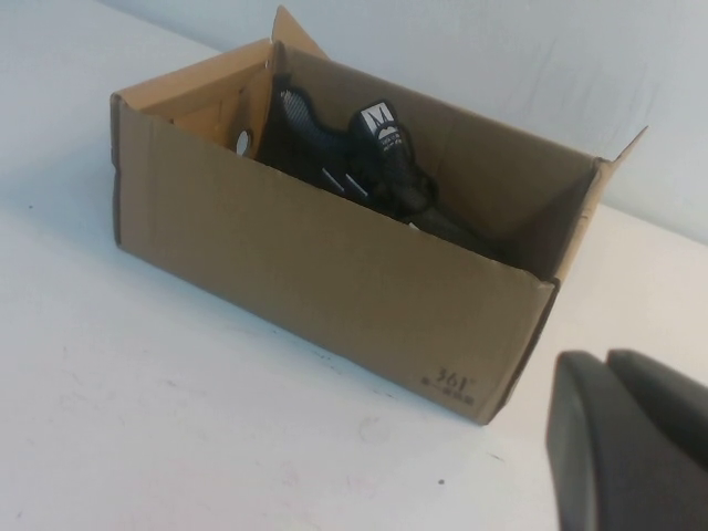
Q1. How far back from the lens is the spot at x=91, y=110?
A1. ~71.4 centimetres

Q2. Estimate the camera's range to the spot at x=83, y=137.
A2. ~66.1 centimetres

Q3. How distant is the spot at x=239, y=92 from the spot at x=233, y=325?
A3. ~22.4 centimetres

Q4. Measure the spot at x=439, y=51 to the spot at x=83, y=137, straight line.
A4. ~41.0 centimetres

